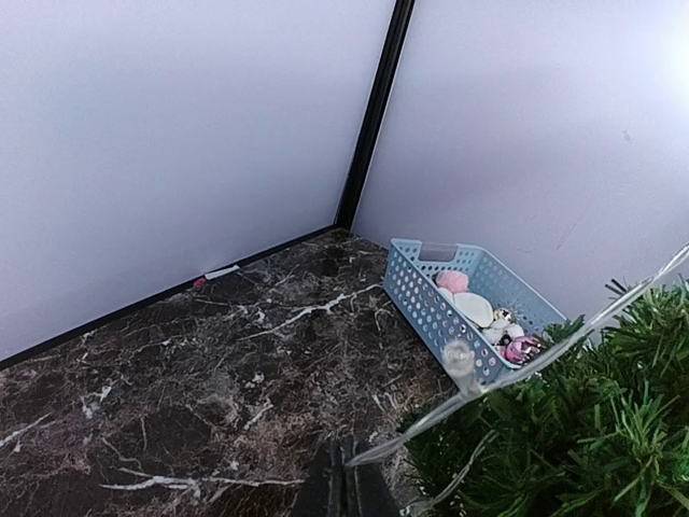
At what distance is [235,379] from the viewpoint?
35.6 cm

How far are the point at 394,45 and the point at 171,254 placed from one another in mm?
597

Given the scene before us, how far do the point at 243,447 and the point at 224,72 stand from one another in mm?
419

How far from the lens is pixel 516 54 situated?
1.894ft

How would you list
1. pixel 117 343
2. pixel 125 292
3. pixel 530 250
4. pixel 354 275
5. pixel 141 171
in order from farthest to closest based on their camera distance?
pixel 530 250 > pixel 354 275 > pixel 125 292 > pixel 141 171 > pixel 117 343

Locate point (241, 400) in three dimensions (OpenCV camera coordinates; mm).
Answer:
(-91, 137, 335)

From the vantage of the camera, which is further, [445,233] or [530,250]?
[445,233]

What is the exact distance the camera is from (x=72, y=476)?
204 mm

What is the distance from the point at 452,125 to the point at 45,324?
754 mm

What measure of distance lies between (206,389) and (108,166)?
0.828ft

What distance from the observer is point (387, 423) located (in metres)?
0.35

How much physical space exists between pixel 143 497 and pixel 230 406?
12.5cm

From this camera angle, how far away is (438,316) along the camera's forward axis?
0.46m

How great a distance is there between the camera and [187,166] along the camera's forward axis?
1.407 feet

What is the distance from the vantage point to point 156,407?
0.966 feet

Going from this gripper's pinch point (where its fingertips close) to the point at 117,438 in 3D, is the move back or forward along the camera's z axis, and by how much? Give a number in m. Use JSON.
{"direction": "forward", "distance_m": 0.159}

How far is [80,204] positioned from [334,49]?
470 mm

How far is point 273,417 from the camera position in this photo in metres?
0.33

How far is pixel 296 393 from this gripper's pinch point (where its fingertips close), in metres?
0.28

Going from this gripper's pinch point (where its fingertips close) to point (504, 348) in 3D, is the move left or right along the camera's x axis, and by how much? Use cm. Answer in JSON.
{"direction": "right", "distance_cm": 24.2}

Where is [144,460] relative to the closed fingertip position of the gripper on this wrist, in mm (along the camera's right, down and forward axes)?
(-159, 110, 152)

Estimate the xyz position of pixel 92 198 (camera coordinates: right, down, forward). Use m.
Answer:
(-0.257, -0.065, 0.329)

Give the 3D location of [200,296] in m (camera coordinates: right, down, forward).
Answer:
(-0.176, 0.048, 0.461)

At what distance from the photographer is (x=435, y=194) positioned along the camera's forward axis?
0.75 meters

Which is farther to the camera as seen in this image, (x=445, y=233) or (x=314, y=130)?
(x=445, y=233)

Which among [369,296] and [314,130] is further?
[314,130]

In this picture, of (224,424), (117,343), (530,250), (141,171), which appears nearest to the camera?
(224,424)
